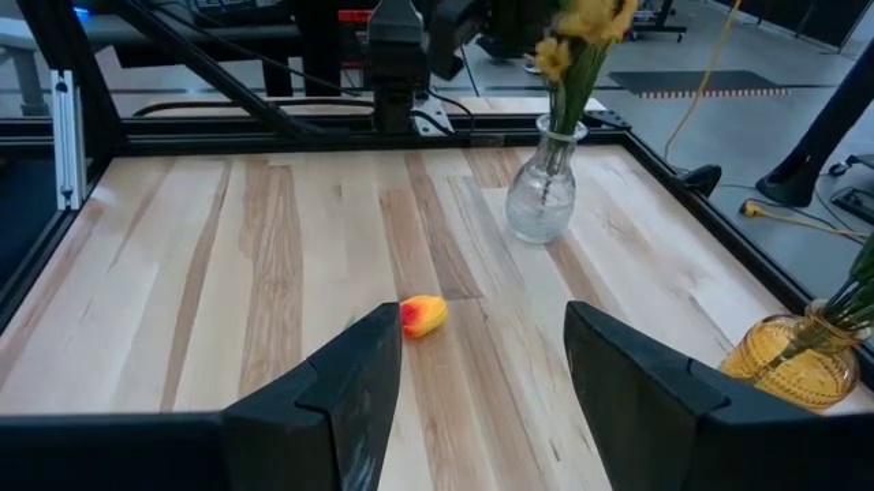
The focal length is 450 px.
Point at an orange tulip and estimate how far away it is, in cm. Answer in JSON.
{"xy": [424, 308], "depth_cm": 38.6}
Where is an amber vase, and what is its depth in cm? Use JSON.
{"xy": [794, 356], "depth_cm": 29.0}
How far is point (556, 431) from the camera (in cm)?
33.9
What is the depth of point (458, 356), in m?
0.384
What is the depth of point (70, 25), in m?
0.464
